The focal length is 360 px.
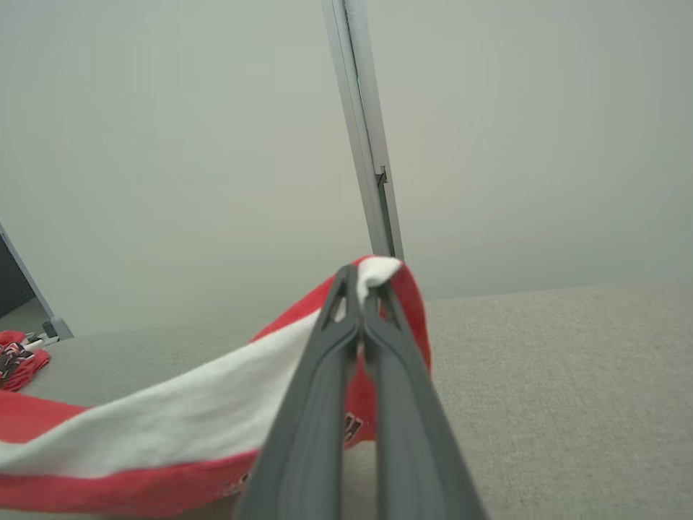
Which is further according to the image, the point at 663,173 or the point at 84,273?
the point at 84,273

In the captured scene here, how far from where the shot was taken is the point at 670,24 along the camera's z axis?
478 mm

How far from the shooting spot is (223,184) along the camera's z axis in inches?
30.34

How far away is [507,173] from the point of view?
2.065 feet

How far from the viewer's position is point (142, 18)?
655mm

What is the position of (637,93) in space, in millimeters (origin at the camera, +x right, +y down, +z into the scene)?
(473, -272, 528)

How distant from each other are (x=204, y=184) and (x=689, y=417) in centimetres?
83.2

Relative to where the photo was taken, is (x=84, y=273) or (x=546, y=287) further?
(x=84, y=273)

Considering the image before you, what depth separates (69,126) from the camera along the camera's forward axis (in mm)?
790

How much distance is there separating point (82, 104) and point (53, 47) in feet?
0.385

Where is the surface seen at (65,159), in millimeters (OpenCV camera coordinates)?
(-656, -235, 831)

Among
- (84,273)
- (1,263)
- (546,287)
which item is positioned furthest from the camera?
(1,263)

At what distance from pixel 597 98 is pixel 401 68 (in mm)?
331

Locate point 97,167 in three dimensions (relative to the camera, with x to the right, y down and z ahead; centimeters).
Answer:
(-57.3, -21.4, 82.1)

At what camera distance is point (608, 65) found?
523 millimetres

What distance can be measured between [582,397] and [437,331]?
0.518 ft

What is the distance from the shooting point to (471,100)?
1.944ft

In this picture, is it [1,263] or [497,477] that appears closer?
[497,477]

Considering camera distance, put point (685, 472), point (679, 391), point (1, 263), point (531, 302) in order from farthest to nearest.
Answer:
point (1, 263), point (531, 302), point (679, 391), point (685, 472)

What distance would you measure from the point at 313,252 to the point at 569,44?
0.599 metres

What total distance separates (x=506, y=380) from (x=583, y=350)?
8.7cm

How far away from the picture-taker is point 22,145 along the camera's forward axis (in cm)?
83.8

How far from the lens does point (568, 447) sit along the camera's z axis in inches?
9.48
